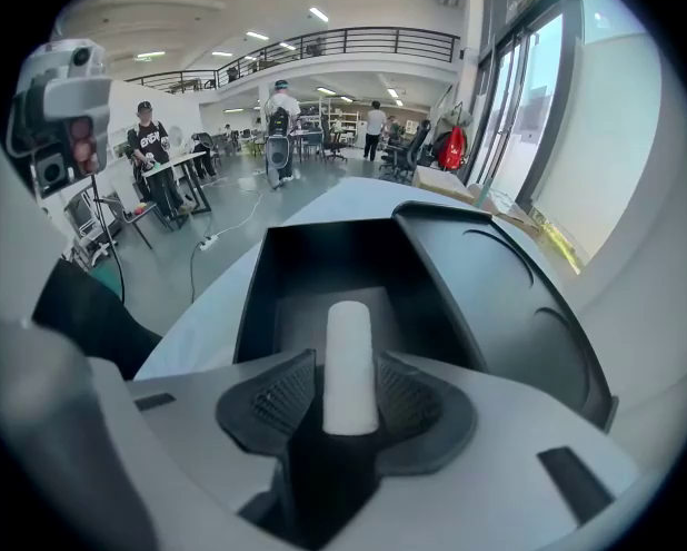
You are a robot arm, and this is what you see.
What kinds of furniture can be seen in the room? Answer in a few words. Tables and chairs
Would you say point <489, 167> lies more than 590 millimeters from where the camera is? (Y/N) Y
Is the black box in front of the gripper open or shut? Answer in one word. Open
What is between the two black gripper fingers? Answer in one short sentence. A white cylinder is between the two black gripper fingers.
dist point <354, 296> to point <489, 167>? Approx. 2249 millimeters
